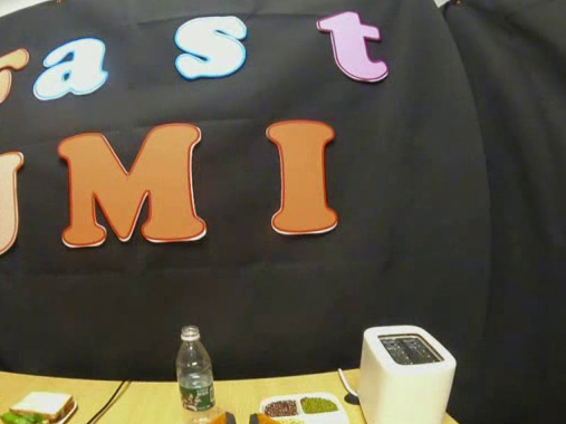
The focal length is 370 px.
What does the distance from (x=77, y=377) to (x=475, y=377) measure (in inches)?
43.98

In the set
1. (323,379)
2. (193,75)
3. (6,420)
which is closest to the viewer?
(6,420)

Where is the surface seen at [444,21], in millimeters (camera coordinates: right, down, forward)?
(536, -712, 908)

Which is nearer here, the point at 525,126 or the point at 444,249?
the point at 525,126

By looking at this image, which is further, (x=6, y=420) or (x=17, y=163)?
(x=17, y=163)

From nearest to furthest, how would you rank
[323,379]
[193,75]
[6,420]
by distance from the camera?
[6,420]
[323,379]
[193,75]

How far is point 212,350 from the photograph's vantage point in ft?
2.612

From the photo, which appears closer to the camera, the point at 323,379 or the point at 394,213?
the point at 323,379

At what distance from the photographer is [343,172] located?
0.875 meters

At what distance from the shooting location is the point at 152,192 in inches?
30.99

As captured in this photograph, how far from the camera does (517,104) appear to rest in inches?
28.79

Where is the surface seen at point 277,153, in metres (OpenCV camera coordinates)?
(-0.011, -0.160, 0.846)

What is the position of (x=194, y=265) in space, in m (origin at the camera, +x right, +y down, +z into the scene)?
(-0.203, 0.138, 0.801)

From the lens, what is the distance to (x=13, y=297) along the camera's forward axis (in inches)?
28.09

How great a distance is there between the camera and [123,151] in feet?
2.572

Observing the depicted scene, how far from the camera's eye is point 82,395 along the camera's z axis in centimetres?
58.7

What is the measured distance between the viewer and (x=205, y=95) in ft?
2.692

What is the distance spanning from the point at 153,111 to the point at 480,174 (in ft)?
2.876

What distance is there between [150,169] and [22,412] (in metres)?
0.658

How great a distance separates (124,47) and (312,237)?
29.63 inches

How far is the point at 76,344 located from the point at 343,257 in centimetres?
72.6

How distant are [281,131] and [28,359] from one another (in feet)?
3.156

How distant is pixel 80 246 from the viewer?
2.466 ft
